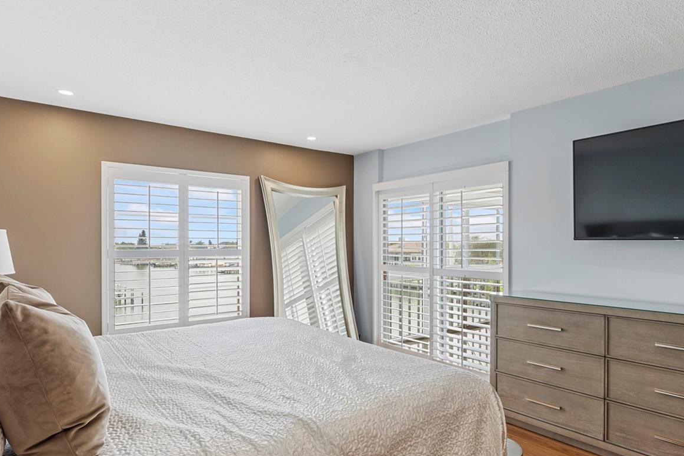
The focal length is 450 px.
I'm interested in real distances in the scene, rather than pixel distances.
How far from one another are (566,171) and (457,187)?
1.06 m

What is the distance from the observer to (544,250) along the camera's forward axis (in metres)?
3.40

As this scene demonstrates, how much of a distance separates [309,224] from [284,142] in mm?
916

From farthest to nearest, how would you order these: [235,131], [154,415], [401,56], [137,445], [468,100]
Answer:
[235,131] > [468,100] > [401,56] > [154,415] > [137,445]

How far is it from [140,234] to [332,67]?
7.37 ft

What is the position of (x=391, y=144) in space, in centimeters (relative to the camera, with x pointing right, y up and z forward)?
(54, 89, 480)

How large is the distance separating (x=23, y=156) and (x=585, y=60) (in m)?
3.86

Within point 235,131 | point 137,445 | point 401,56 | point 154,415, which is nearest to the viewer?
point 137,445

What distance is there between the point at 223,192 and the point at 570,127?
119 inches

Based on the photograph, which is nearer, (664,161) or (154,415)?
(154,415)

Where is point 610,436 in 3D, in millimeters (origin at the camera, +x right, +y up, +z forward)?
(1605, -1243, 2565)

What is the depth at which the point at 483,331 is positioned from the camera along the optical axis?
3809 millimetres

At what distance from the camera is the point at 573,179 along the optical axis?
3193 mm

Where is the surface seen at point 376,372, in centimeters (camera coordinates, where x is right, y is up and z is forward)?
(14, -58, 178)

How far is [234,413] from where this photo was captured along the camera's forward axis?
54.1 inches

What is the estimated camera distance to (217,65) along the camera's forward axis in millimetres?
2695

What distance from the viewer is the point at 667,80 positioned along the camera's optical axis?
2764mm

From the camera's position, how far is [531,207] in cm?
351

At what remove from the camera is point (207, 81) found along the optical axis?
2.96m

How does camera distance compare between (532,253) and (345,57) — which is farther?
(532,253)

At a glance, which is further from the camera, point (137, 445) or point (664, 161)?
point (664, 161)

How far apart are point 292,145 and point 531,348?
308 centimetres

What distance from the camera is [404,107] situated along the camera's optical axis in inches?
138
